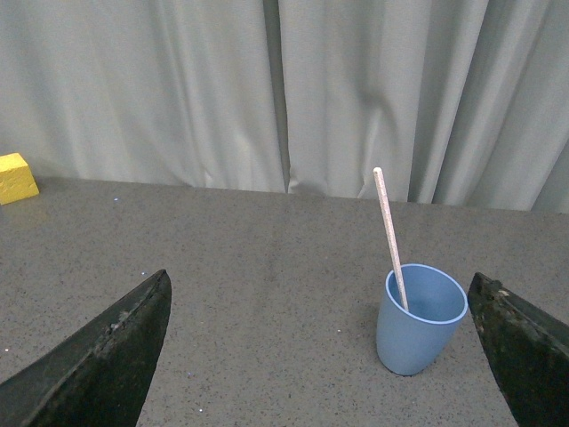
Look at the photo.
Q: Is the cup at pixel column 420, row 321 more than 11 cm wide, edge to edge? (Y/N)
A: N.
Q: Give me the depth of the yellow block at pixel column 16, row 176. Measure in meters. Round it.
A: The camera is 0.60 m from the yellow block at pixel column 16, row 176.
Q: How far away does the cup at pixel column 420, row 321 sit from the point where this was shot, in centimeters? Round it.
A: I'd say 31 cm.
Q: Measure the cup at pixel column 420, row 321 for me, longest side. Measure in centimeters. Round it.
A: 12 cm.
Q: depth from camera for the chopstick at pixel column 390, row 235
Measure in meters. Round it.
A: Looks like 0.33 m.
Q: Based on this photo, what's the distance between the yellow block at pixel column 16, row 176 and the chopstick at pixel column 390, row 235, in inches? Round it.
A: ~25 in
